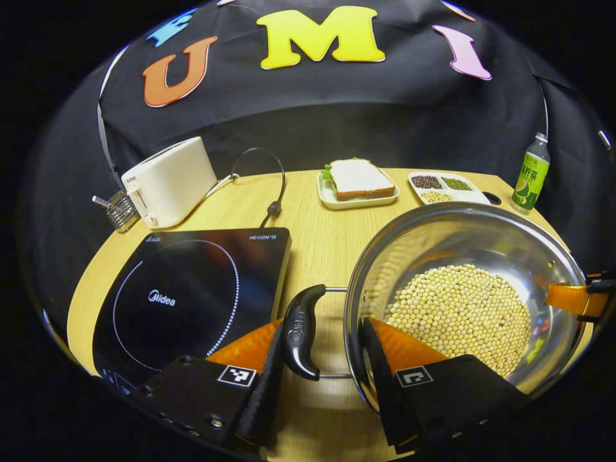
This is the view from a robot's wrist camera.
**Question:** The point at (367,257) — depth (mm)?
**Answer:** about 150mm

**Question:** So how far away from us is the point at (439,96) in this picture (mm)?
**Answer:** about 365mm

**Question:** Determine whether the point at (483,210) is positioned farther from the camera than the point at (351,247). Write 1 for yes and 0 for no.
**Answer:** 0

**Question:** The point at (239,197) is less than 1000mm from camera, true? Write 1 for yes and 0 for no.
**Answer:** 1

